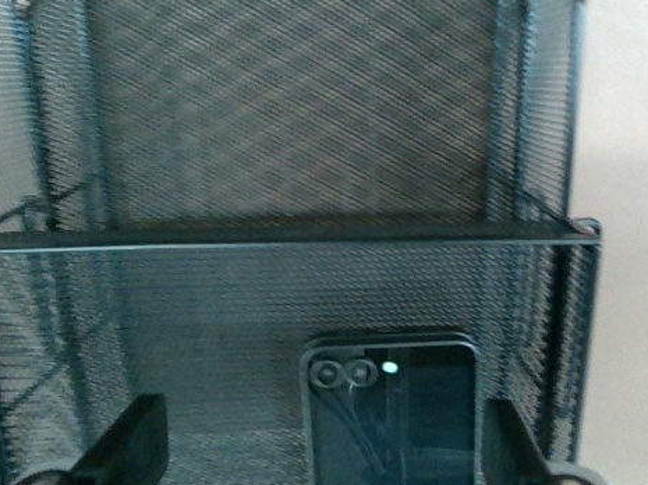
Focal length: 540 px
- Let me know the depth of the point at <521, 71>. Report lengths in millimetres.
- Looks like 258mm.
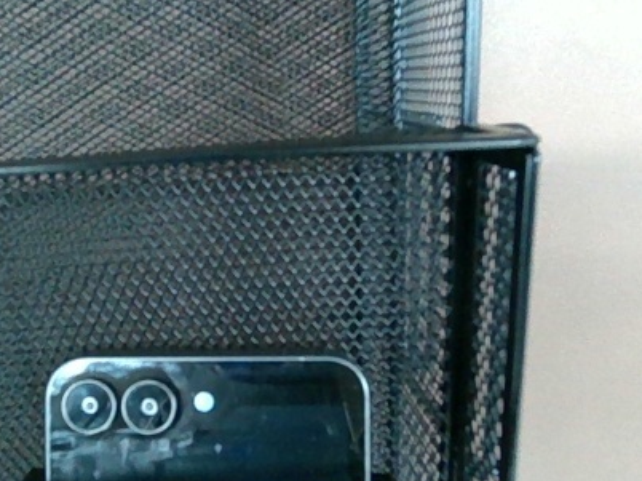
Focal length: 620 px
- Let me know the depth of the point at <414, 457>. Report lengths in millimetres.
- Looks like 197mm.
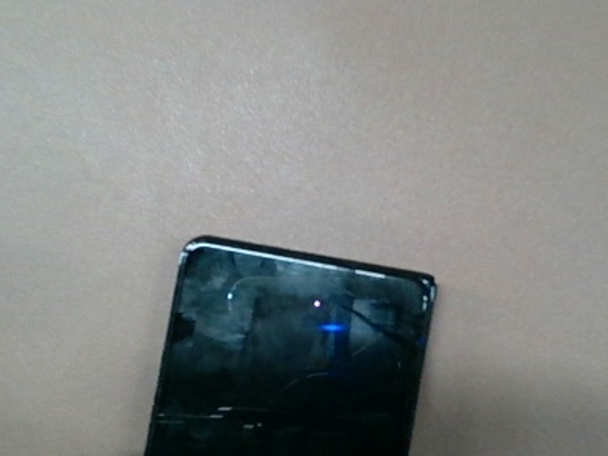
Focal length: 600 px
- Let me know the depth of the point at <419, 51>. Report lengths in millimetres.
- Looks like 179mm.
